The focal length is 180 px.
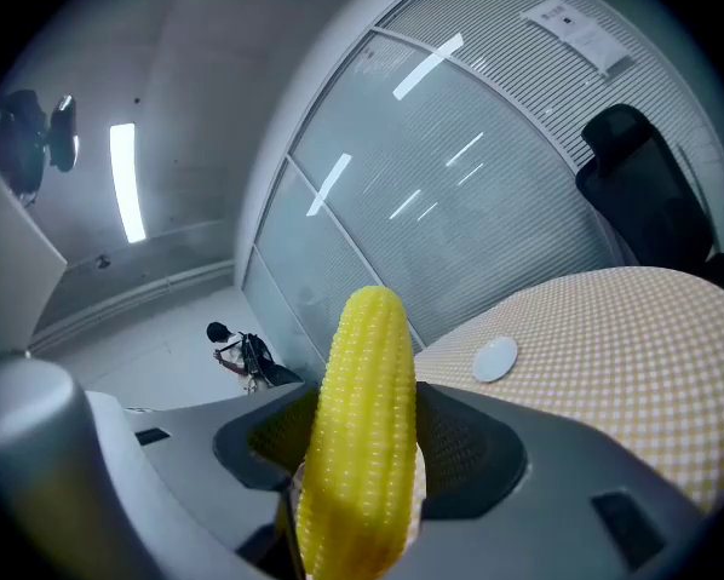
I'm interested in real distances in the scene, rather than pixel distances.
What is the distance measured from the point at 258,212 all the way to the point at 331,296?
1183 mm

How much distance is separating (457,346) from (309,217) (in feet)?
4.005

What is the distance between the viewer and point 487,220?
2.192 feet

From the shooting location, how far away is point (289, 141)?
110.5cm

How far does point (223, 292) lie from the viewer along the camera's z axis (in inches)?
97.66

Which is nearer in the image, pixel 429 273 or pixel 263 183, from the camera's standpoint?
pixel 429 273

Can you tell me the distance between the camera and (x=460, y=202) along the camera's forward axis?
2.322ft

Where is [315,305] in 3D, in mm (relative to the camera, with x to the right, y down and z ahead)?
(-395, 133, 1520)

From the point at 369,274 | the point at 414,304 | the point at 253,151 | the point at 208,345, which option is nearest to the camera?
the point at 414,304

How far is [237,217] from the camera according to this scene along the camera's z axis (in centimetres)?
193.7

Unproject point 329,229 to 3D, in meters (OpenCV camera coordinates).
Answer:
(-0.213, -0.403, 1.178)

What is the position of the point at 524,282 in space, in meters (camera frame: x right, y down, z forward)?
(0.706, -0.036, 0.639)

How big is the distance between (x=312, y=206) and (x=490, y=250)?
111.2cm

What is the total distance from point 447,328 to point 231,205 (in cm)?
269.5

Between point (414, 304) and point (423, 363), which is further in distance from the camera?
point (414, 304)

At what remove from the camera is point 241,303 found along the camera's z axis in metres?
2.527

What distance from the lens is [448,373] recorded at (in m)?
0.495

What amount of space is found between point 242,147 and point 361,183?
1.675 m

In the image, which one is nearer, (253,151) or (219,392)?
(253,151)

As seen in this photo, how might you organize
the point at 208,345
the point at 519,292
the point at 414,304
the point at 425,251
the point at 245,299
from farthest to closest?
the point at 245,299 → the point at 208,345 → the point at 414,304 → the point at 425,251 → the point at 519,292

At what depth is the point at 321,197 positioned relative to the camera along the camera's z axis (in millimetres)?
1139

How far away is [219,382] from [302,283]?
1.899m

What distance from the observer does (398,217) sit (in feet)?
2.938
